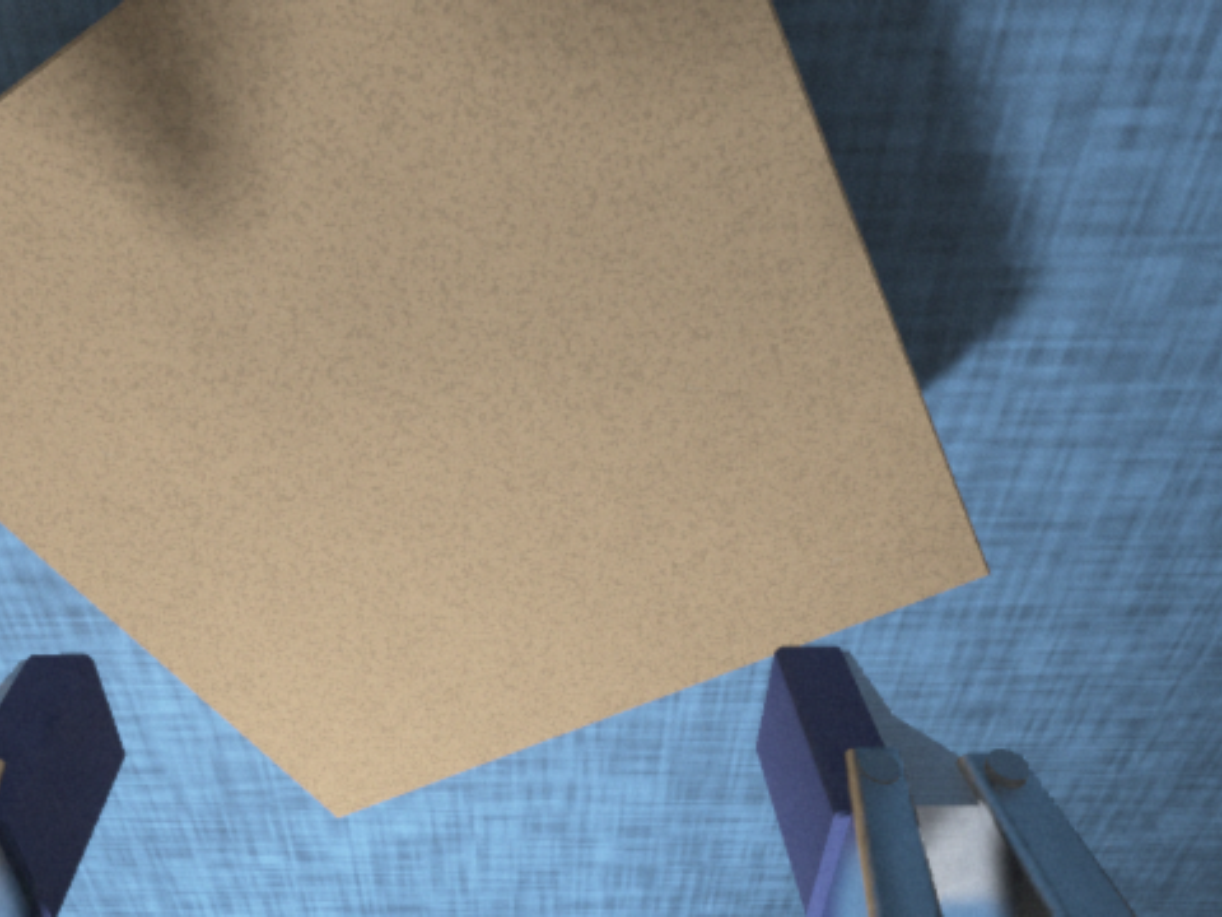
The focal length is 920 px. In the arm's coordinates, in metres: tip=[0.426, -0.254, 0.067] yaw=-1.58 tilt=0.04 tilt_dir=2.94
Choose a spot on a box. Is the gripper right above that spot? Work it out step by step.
Box: pixel (406, 362)
Going straight down, the gripper lands at: (458, 430)
Error right in the image: about -0.009 m
Error up in the image: about 0.016 m
Image right, in the arm's axes = (cos(yaw), sin(yaw)) = (cos(-1.58), sin(-1.58)) = (-0.009, -1.000)
Image up, in the arm's axes = (-sin(yaw), cos(yaw)) = (1.000, -0.009)
Move = error right * image right + error up * image up = -0.009 * (-0.009, -1.000) + 0.016 * (1.000, -0.009) = (0.016, 0.009) m
Goal = tip + move = (0.426, -0.254) + (0.016, 0.009) = (0.442, -0.245) m
Length of the move = sqrt(0.016^2 + 0.009^2) = 0.018 m
Lined up (within 0.02 m)? 0.018 < 0.02, so yes
